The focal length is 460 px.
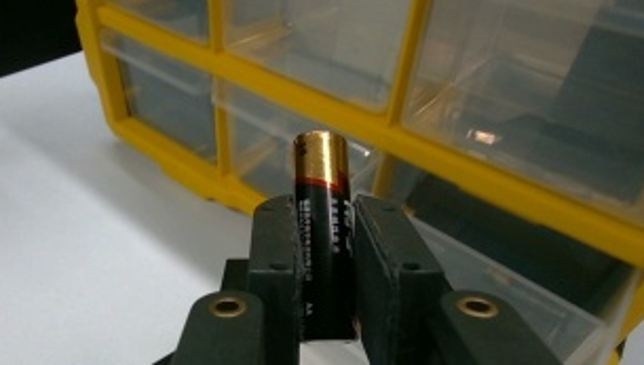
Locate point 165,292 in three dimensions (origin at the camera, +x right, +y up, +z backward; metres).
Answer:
(-0.099, -0.069, -0.279)

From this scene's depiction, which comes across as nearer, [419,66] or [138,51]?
[419,66]

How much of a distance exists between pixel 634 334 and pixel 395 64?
232 mm

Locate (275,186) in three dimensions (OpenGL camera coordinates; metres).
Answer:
(-0.032, -0.003, -0.313)

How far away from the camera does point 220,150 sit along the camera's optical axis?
1.048 feet

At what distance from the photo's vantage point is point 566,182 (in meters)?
0.190

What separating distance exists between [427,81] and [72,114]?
361 mm

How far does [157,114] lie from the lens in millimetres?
360

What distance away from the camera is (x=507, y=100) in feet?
0.628

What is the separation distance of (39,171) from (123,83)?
0.101 meters

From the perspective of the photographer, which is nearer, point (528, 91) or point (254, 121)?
point (528, 91)

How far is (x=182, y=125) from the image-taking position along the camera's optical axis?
1.128 feet

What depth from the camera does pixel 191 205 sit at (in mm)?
343

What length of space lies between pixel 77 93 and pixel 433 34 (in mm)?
397

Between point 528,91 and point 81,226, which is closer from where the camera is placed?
point 528,91

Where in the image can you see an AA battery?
(324, 239)

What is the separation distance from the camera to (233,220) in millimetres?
335

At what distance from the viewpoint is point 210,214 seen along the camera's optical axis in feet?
1.109
